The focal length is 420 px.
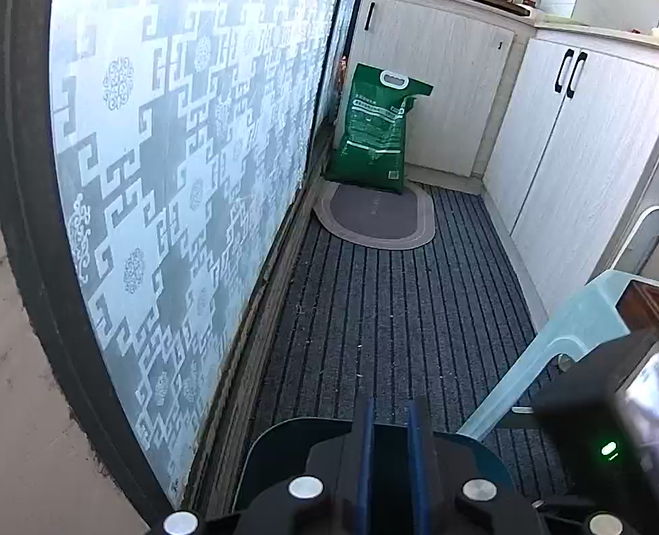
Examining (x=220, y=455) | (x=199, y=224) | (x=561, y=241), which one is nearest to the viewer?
(x=199, y=224)

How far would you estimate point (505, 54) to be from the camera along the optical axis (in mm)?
1213

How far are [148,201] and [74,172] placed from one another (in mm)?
88

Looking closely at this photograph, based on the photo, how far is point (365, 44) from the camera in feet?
4.184

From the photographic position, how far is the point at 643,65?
55.2cm

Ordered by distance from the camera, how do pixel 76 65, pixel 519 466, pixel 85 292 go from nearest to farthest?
pixel 76 65
pixel 85 292
pixel 519 466

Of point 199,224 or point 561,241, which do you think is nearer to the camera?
point 199,224

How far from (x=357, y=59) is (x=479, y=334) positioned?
1006mm

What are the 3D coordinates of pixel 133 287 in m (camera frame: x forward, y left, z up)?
(0.246, 0.127, -0.010)

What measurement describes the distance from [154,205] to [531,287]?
948 millimetres

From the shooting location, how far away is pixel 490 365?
0.797 metres

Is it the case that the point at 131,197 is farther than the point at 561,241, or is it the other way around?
the point at 561,241

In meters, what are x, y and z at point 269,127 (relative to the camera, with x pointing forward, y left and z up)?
(0.547, 0.086, 0.194)

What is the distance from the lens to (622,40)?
628 millimetres

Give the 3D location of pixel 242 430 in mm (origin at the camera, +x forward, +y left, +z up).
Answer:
(576, 136, -238)

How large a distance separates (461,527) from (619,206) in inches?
30.14

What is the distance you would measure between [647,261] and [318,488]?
2.579ft

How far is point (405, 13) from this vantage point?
1.193 metres

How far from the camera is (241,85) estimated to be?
0.378 metres

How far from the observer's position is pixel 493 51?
1.214 metres

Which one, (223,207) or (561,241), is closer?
(223,207)

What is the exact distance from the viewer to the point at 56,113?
13.6 cm

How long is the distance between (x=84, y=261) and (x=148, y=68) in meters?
0.110
